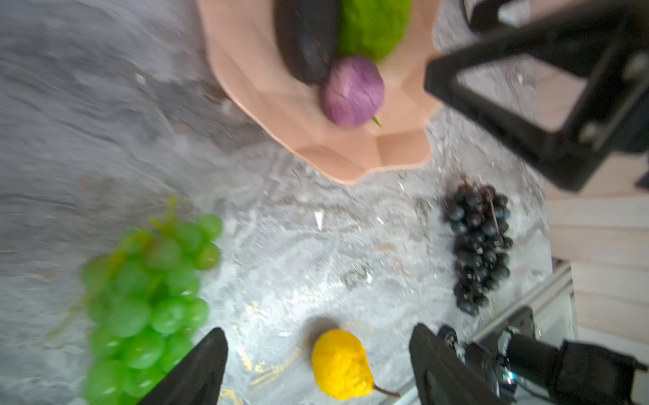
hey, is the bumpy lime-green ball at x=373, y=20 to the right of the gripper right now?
Yep.
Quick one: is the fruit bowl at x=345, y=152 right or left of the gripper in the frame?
Right.
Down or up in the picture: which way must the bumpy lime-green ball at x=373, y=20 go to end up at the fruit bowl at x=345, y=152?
Down.
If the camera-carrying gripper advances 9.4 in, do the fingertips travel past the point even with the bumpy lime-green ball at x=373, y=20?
Yep.
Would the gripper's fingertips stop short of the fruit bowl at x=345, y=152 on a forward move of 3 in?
Yep.
